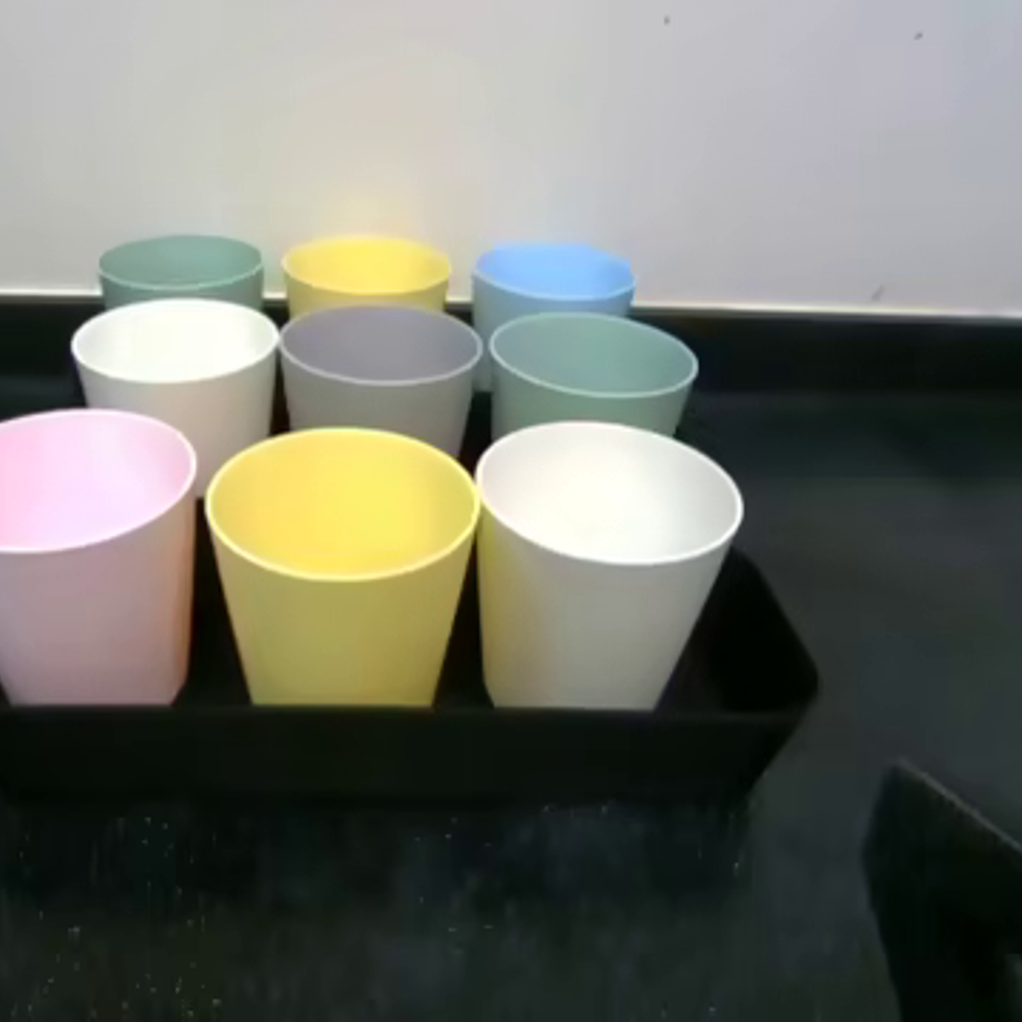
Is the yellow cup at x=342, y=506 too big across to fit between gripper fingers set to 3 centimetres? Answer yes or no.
Yes.

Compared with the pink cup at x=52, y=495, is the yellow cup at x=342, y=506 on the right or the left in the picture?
right

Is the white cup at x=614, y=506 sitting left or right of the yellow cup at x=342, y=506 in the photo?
right

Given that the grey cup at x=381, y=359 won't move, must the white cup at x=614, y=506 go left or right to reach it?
left

